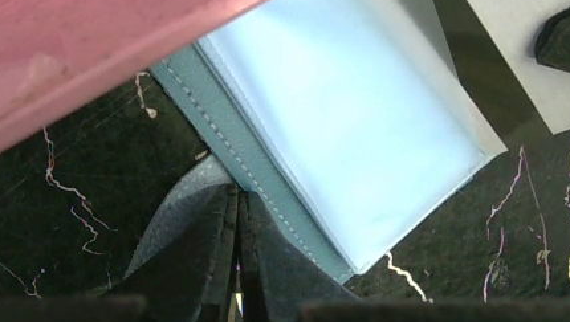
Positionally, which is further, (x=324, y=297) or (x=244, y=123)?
(x=244, y=123)

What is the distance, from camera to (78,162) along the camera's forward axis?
130 mm

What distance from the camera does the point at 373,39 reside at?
14.1cm

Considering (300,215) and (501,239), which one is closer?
(300,215)

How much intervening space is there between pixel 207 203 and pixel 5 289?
55 mm

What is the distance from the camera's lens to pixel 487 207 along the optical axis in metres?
0.197

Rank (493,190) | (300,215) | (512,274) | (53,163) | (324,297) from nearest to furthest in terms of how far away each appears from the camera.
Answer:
(324,297) → (53,163) → (300,215) → (493,190) → (512,274)

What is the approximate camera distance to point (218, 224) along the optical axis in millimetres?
116

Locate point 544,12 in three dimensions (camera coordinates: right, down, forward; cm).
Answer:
(6.1, -3.5, 13.7)

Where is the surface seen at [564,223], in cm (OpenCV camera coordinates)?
(10.3, 2.3, 22.0)

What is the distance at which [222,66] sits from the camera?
0.420 ft

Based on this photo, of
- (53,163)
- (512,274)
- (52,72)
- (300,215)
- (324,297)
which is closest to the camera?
(52,72)

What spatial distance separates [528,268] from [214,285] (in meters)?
0.171

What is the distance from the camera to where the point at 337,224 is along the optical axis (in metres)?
0.165

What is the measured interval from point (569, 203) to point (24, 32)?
20.3cm

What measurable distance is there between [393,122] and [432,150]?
18 mm

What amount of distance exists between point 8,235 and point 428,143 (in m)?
0.113

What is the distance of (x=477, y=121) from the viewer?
16.8cm

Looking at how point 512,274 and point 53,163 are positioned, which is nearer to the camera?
point 53,163

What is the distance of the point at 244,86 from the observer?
0.133m

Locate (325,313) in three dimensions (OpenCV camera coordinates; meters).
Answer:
(0.002, 0.009, 0.035)

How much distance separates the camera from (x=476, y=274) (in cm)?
21.2
